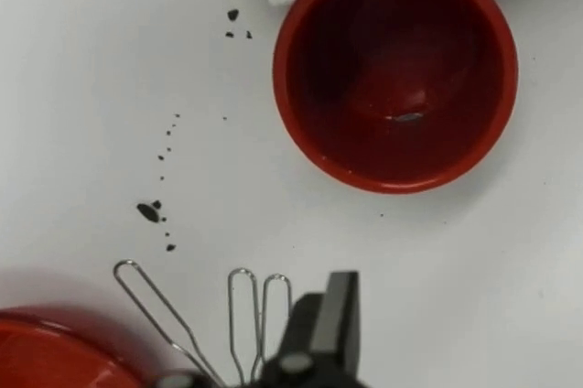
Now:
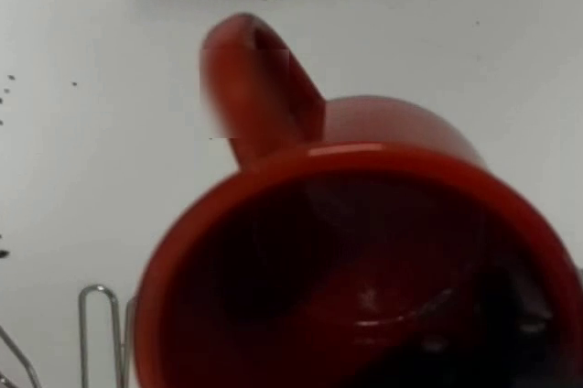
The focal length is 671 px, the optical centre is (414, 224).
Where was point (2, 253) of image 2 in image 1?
[170, 247]
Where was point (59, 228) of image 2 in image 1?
[212, 226]
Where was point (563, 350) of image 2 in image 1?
on the gripper
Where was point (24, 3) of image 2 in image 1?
[186, 60]
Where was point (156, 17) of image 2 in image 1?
hidden
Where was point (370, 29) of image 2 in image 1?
hidden
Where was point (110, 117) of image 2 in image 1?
[251, 142]
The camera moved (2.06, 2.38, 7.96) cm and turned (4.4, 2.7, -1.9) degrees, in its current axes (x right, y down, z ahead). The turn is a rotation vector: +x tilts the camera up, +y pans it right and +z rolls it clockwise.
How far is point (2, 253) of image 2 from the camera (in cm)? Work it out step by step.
In image 1: (170, 247)
Lens distortion: small
With the camera's turn undone = (170, 247) rotated by (-4.4, -2.7, 1.9) degrees = (131, 291)
Disparity in x = 131 - 2 = 129 px
Pixels from centre = 131 - 414 = -283 px
Depth = (focal length · move right - pixels from centre · move ahead) / disparity = (671 · 2.06 - (-283) · 7.96) / 129 = (1382.26 - (-2252.68)) / 129 = 3634.94 / 129 = 28.2 cm
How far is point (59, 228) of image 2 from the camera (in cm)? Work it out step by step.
In image 1: (212, 226)
Lens distortion: small
With the camera's turn undone = (212, 226) rotated by (-4.4, -2.7, 1.9) degrees = (176, 271)
Disparity in x = 176 - 59 = 117 px
Pixels from centre = 176 - 414 = -238 px
Depth = (focal length · move right - pixels from centre · move ahead) / disparity = (671 · 2.06 - (-238) · 7.96) / 117 = (1382.26 - (-1894.48)) / 117 = 3276.74 / 117 = 28.0 cm
